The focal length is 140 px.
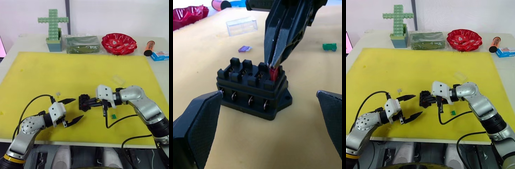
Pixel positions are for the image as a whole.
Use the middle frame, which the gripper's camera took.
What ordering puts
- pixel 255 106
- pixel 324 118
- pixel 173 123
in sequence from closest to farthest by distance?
pixel 173 123, pixel 324 118, pixel 255 106

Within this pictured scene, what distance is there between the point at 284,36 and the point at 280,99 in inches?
2.26

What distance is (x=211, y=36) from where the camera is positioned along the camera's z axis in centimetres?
32.9

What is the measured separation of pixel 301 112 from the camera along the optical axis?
126mm

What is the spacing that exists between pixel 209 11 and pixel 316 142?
738 mm

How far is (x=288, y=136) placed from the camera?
0.110 metres

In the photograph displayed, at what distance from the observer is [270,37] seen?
0.113 m

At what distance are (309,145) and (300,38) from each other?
88 millimetres

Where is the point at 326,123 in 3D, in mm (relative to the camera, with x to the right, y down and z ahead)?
(44, 25, 89)

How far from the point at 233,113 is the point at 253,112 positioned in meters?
0.022

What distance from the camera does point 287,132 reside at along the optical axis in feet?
0.370

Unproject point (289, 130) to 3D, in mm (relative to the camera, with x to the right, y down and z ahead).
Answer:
(26, 37, 114)

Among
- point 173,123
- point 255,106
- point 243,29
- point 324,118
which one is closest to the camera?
point 173,123

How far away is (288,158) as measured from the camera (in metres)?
0.097

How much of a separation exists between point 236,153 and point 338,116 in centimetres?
7.5

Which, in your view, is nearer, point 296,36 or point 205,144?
point 205,144

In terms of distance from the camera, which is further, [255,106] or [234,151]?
[255,106]

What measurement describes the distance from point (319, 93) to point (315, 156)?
0.044 meters

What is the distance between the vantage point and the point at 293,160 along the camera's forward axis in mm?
95

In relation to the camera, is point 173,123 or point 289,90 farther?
point 289,90

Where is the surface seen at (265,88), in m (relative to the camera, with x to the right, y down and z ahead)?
(0.006, 0.003, 0.119)

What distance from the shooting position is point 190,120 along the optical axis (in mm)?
61

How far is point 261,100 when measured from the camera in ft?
0.410
